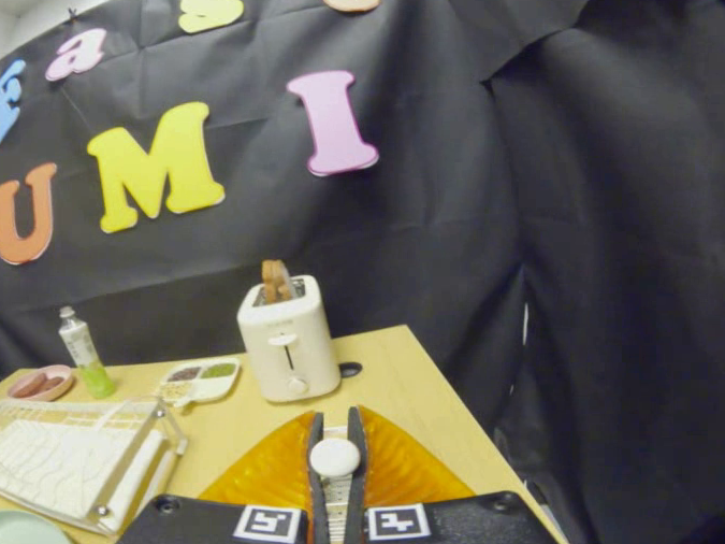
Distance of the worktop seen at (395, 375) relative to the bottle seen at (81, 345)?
Approximately 59.2 centimetres.

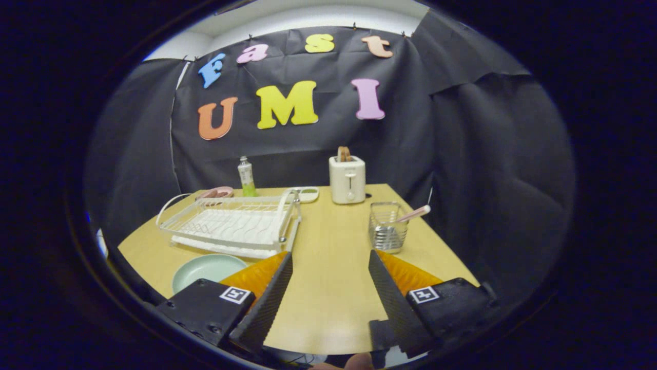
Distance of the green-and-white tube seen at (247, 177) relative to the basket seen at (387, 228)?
Approximately 60.4 centimetres.

